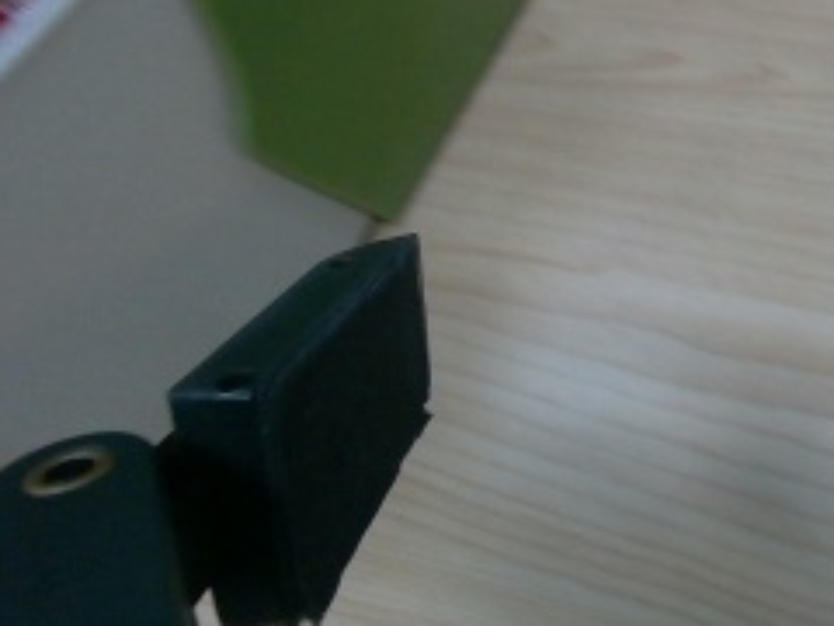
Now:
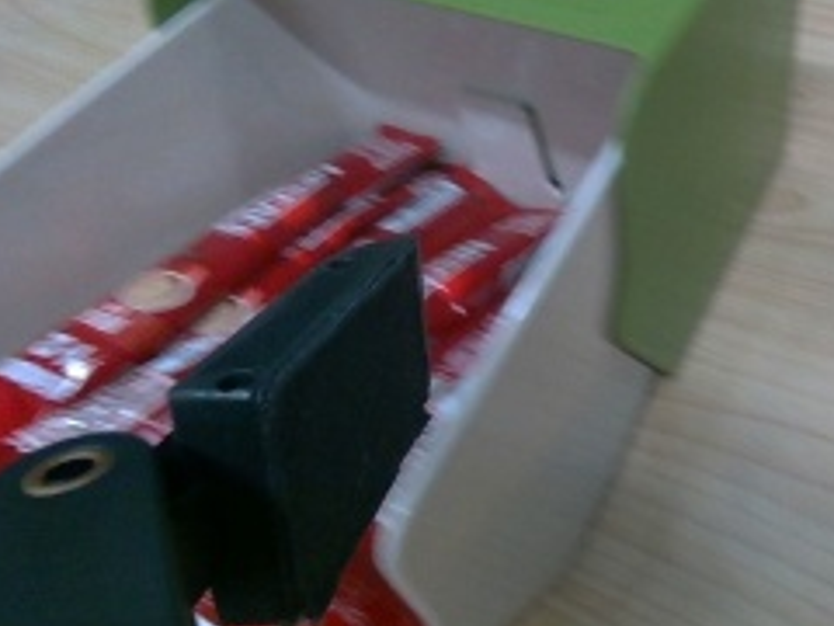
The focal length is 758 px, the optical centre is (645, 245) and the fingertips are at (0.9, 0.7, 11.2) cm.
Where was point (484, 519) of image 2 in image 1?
[42, 332]
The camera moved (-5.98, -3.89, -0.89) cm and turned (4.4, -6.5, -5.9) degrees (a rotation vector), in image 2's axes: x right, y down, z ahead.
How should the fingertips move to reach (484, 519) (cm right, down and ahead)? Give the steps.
In image 1: (42, 332)
Lens distortion: small
Without the rotation = (42, 332) rotated by (-4.4, 6.5, 5.9) degrees = (159, 328)
Parallax in x = 159 - 484 = -325 px
Pixels from centre = 159 - 645 = -486 px
Depth = (focal length * move right - pixels from centre * move ahead) / parallax = (758 * (-5.98) - (-486) * (-0.89)) / (-325) = (-4532.84 - 432.54) / (-325) = -4965.38 / (-325) = 15.3 cm
Right of the camera = (x - centre x) * depth / focal length = (484 - 645) * 15.3 / 758 = -3.2 cm
Down from the camera = (y - centre y) * depth / focal length = (519 - 245) * 15.3 / 758 = 5.5 cm
From the fingertips = (right, down, depth) - fingertips = (-3.2, 5.5, 15.3) - (0.9, 0.7, 11.2) = (-4.1, 4.8, 4.1) cm
Would closing now pinch that exact spot? no
